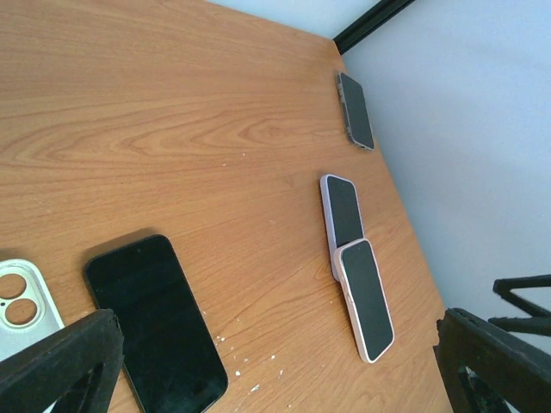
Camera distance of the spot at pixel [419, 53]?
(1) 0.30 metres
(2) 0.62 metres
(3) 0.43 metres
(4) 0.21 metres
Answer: (2)
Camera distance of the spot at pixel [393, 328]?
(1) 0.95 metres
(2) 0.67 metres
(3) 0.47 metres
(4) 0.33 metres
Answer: (3)
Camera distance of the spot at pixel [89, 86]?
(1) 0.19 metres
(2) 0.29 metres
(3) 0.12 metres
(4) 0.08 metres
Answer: (2)
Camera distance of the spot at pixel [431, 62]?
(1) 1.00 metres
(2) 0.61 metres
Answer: (2)
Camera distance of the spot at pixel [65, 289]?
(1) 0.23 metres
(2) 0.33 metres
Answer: (1)
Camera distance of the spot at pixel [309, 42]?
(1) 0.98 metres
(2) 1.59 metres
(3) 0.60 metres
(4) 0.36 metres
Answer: (3)
